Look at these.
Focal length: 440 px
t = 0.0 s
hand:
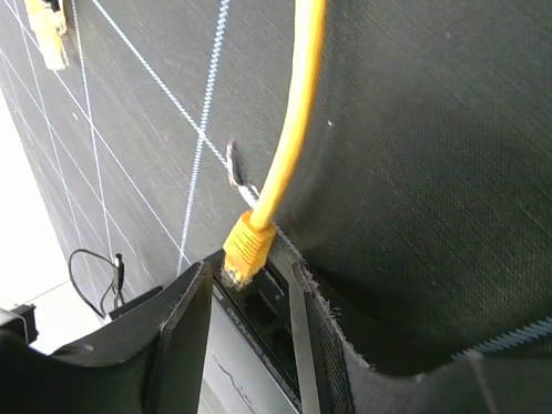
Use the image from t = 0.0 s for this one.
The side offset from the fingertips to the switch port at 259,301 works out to 0.003 m right.
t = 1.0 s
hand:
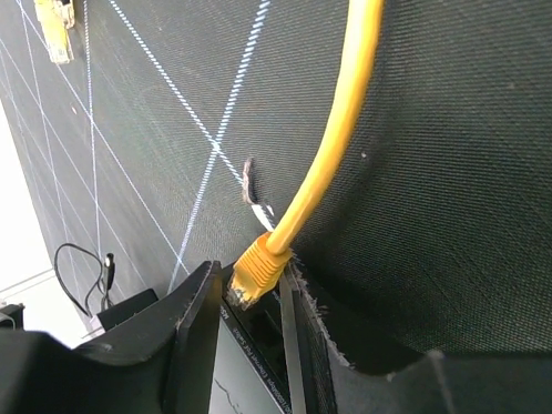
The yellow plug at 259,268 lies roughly 0.013 m from the fingertips.
